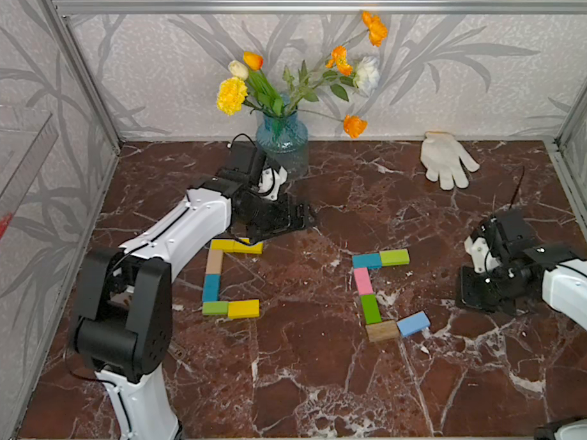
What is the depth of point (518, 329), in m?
0.913
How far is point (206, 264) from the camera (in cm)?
99.1
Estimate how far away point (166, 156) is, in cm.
120.3
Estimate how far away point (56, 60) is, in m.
1.014
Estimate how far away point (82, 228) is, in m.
1.118
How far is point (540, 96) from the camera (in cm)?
117.9
